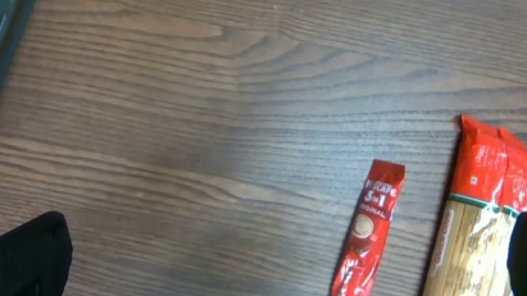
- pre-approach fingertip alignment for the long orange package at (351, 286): 5.0 centimetres to the right; 19.3 centimetres down
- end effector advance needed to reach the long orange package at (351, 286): 13.9 centimetres
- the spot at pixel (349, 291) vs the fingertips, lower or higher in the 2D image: lower
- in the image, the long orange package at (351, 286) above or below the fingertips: below
